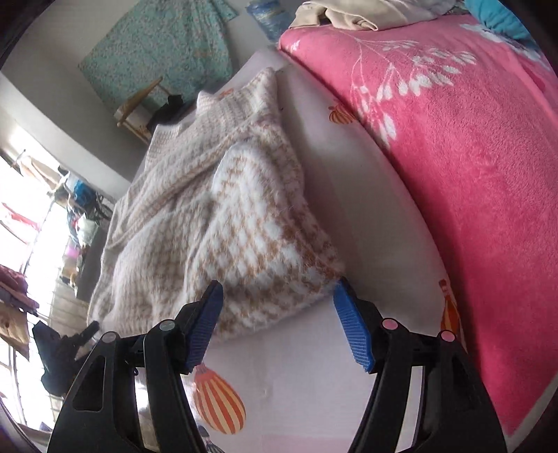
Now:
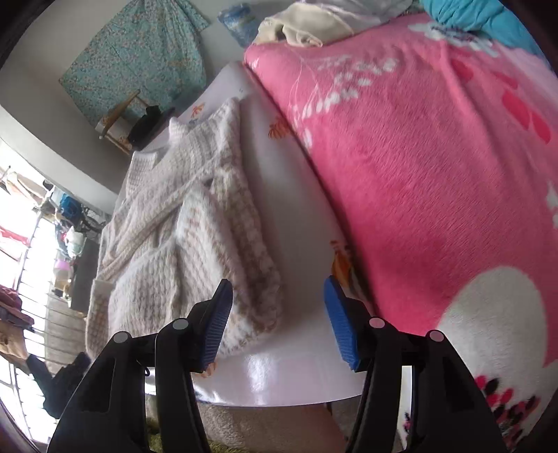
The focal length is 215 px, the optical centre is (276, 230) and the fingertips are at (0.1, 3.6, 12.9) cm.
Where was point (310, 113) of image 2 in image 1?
[390, 94]
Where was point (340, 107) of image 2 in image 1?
[436, 92]
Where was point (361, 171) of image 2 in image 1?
[486, 183]
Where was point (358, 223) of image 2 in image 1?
[482, 257]
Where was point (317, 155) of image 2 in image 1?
[406, 151]
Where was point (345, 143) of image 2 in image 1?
[456, 139]
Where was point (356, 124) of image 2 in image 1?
[464, 118]
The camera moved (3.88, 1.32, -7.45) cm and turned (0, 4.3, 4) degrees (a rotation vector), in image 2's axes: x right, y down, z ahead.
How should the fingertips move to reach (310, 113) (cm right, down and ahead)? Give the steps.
Same point in image 1: (390, 94)
Lens distortion: too large to triangulate
Depth by eye ≈ 21.6 cm
Right of the camera ≈ 3.8 cm
Down from the camera ≈ -13.4 cm
From the fingertips = (right, down, depth) - fingertips = (3.8, -13.4, 21.6) - (0.1, 3.6, 12.9) = (3.7, -17.0, 8.7) cm
Between the fingers? no
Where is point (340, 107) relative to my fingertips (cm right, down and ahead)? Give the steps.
Same point in image 1: (436, 92)
Lens distortion: too large to triangulate
Depth by eye ≈ 18.3 cm
Right of the camera ≈ 6.4 cm
Down from the camera ≈ -12.4 cm
From the fingertips = (right, down, depth) - fingertips = (6.4, -12.4, 18.3) - (0.1, 3.6, 12.9) = (6.3, -16.0, 5.4) cm
Between the fingers? no
